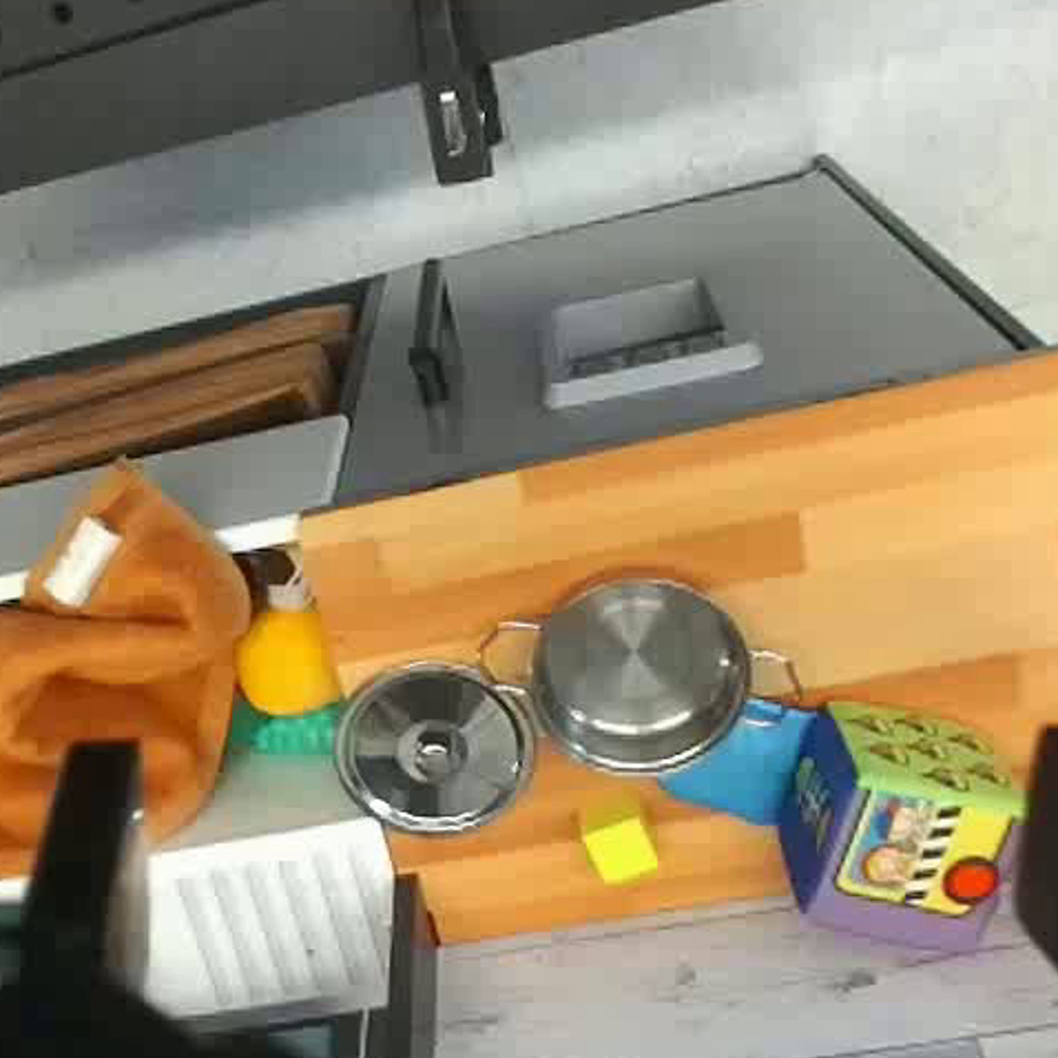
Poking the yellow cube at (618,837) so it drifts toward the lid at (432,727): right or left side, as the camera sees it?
right
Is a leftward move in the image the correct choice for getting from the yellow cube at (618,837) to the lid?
yes
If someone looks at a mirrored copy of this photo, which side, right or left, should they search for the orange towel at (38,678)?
right
